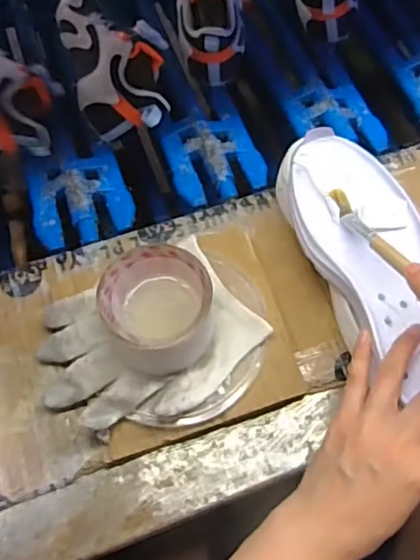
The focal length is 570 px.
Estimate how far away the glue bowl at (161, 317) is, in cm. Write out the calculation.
Edges: (155, 243), (155, 375)
Physical span ≈ 9.8 cm
Span in pixels = 375 - 243 = 132 px
Distance = focal length * physical span / span in pixels = 570 * 9.8 / 132 = 42.3 cm
